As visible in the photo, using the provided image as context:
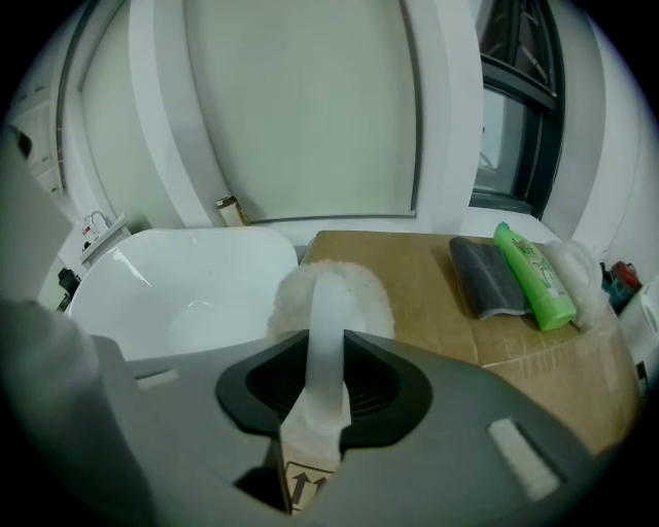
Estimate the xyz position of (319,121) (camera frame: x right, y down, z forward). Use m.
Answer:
(-0.032, -0.442, 0.408)

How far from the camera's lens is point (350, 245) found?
285 mm

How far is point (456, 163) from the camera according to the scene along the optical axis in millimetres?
279

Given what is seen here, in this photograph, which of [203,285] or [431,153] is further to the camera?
[203,285]

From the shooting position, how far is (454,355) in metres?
0.13

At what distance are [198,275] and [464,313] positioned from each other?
3.149 ft

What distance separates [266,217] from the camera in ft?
2.27

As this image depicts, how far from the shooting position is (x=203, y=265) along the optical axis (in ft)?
1.99

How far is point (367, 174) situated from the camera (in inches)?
19.87

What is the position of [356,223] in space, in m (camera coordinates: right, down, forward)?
(0.104, -0.131, 0.581)

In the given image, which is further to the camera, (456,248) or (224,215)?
(224,215)

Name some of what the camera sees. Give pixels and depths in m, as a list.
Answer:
- pale translucent handle (323, 340): 0.092 m

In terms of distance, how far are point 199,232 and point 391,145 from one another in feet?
2.66

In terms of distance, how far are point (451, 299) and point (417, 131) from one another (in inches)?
20.43

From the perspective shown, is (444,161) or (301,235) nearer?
(444,161)

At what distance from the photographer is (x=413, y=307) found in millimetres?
183

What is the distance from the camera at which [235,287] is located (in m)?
0.61

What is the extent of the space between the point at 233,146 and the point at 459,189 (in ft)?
2.59
